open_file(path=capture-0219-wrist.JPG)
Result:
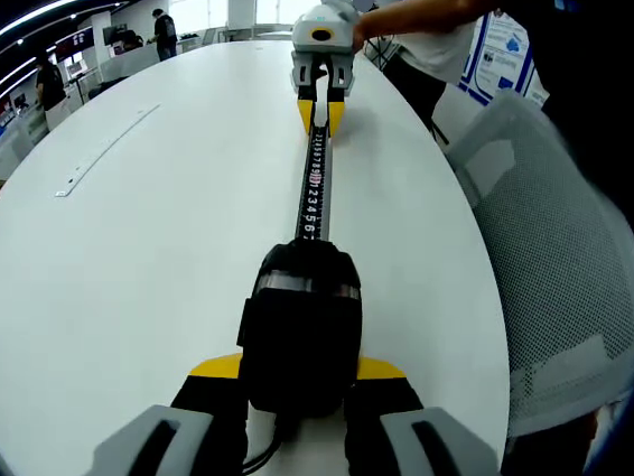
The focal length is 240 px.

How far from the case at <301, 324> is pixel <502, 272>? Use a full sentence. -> A straight line from pixel <502, 272> to the case at <301, 324> would be 30.0 centimetres long.
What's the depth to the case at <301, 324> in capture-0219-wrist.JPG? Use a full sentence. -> The z-distance from the camera to the case at <301, 324> in capture-0219-wrist.JPG is 8.3 centimetres.
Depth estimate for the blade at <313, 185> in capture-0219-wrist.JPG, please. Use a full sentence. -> The depth of the blade at <313, 185> in capture-0219-wrist.JPG is 23.6 centimetres.
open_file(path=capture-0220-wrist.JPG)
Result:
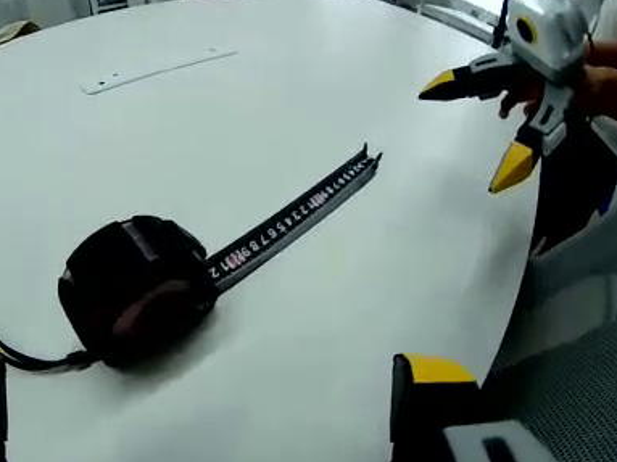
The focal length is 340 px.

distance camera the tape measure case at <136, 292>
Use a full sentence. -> The z-distance from the camera to the tape measure case at <136, 292> is 14.4 centimetres.
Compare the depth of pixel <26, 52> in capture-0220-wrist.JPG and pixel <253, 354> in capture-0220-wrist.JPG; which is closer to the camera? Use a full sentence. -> Depth-wise, of pixel <26, 52> in capture-0220-wrist.JPG and pixel <253, 354> in capture-0220-wrist.JPG, the nearer is pixel <253, 354> in capture-0220-wrist.JPG.
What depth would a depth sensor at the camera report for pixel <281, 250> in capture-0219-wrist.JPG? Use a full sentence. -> Along the camera's viewing axis, pixel <281, 250> in capture-0219-wrist.JPG is 9.8 centimetres out.
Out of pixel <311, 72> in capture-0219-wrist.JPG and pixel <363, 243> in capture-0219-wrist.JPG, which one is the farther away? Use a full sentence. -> In terms of distance to the camera, between pixel <311, 72> in capture-0219-wrist.JPG and pixel <363, 243> in capture-0219-wrist.JPG the larger belongs to pixel <311, 72> in capture-0219-wrist.JPG.
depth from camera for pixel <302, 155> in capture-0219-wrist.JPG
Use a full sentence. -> The distance between the camera and pixel <302, 155> in capture-0219-wrist.JPG comes out to 28.5 centimetres.
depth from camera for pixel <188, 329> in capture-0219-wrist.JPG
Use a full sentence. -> The camera is separated from pixel <188, 329> in capture-0219-wrist.JPG by 14.1 centimetres.
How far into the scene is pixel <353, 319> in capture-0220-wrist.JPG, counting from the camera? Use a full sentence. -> Pixel <353, 319> in capture-0220-wrist.JPG lies at roughly 24.5 centimetres from the camera.
